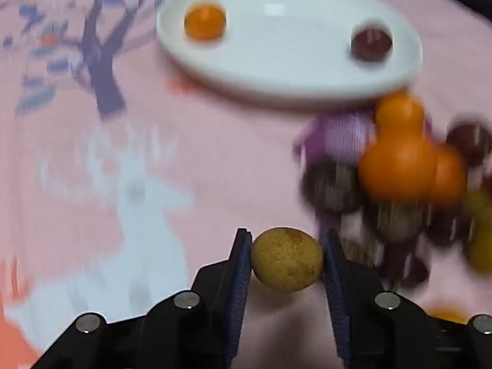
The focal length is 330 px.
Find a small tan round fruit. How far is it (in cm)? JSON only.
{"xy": [286, 258], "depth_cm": 10.6}
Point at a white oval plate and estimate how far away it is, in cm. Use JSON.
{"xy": [290, 70], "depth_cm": 27.5}
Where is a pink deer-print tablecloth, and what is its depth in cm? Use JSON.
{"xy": [52, 150], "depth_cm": 19.2}
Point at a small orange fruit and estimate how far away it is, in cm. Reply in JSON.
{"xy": [205, 22], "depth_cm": 26.6}
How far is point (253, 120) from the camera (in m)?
0.232
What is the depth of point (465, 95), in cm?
30.0
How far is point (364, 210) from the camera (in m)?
0.186
